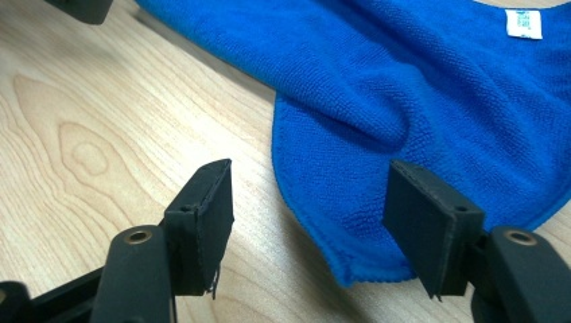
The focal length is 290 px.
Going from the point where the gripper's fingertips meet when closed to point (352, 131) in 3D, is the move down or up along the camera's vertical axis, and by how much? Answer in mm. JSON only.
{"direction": "up", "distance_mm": 24}

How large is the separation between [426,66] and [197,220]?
167 millimetres

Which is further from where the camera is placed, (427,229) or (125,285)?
(427,229)

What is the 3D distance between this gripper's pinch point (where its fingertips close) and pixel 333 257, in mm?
34

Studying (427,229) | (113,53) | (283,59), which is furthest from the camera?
(113,53)

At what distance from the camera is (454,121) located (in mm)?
160

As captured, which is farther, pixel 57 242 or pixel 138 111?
pixel 138 111

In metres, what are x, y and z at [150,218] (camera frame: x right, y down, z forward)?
(-0.060, 0.025, 0.129)

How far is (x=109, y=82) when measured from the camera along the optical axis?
6.93 inches

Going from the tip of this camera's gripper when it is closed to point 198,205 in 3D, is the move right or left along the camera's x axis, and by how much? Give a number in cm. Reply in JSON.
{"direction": "left", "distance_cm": 3.0}

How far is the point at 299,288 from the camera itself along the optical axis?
4.53 inches

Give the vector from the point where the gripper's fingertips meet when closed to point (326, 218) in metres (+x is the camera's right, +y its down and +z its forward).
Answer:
(0.009, 0.015, 0.010)

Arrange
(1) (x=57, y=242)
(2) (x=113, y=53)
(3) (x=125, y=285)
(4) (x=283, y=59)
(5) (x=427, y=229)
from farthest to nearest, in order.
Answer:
(2) (x=113, y=53), (4) (x=283, y=59), (1) (x=57, y=242), (5) (x=427, y=229), (3) (x=125, y=285)

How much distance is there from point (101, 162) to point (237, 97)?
0.079m

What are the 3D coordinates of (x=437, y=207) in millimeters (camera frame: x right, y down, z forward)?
(38, 11, 71)

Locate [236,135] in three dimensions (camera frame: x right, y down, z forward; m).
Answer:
(-0.025, -0.014, 0.156)

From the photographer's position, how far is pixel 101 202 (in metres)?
0.133

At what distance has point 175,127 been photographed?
6.22 inches

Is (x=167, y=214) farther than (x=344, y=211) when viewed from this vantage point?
No

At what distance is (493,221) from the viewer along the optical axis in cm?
11.3

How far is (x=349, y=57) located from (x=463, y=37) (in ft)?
0.289

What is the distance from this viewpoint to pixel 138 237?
0.066 m

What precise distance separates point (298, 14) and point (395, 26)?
0.226 feet

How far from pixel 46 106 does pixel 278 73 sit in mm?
133

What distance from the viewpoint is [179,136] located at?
0.508 feet

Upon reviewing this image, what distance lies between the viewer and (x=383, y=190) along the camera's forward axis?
4.97 inches
